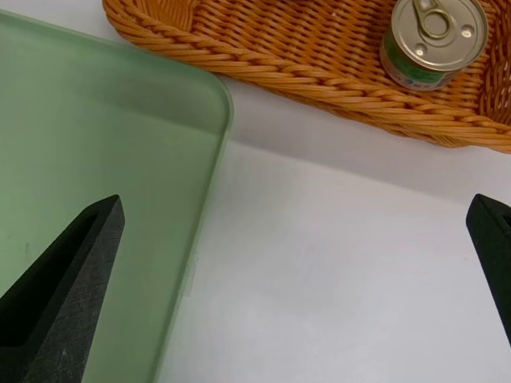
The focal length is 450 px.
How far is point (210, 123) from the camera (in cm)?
32.6
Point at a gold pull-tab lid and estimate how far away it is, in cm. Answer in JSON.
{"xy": [425, 1], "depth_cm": 30.4}
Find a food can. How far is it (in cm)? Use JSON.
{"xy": [437, 30], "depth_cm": 30.4}
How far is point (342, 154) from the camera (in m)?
0.34
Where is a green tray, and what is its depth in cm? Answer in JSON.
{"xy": [92, 123], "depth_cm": 31.8}
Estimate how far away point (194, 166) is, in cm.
32.0
